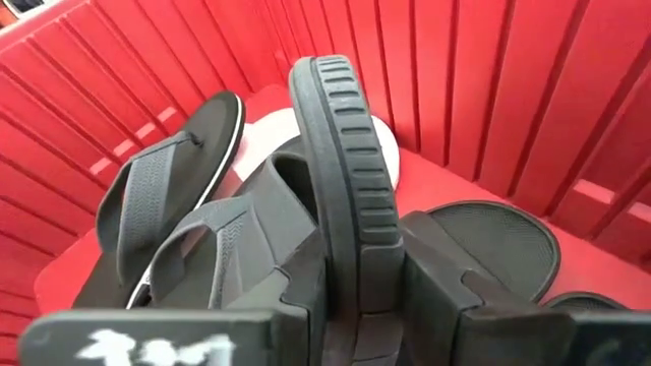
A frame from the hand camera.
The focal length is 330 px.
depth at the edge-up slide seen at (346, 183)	7.6 cm
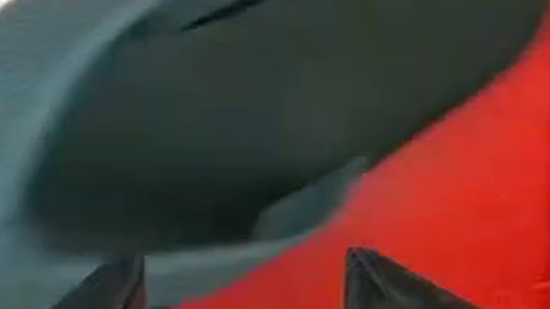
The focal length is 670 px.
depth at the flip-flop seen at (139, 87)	20.2 cm
